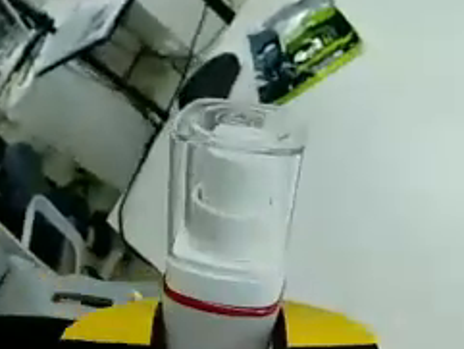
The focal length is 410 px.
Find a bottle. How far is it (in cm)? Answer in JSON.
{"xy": [237, 153], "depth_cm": 7.9}
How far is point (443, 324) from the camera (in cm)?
16.6
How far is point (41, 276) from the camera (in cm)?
15.2
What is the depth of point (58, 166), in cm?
221.1
